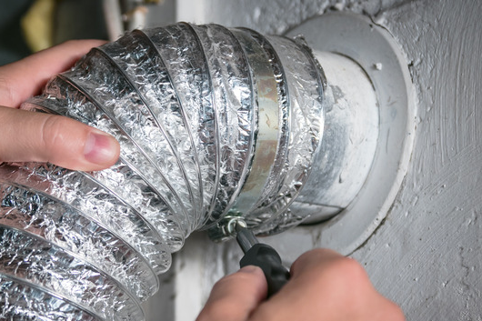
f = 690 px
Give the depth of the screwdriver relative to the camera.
Approx. 17.3 inches.

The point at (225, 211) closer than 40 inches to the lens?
Yes.

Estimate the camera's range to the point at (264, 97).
Approx. 17.6 inches.

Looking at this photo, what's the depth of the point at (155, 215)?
Approx. 17.2 inches.

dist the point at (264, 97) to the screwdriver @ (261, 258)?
Approx. 4.1 inches.

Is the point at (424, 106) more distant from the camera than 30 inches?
No.

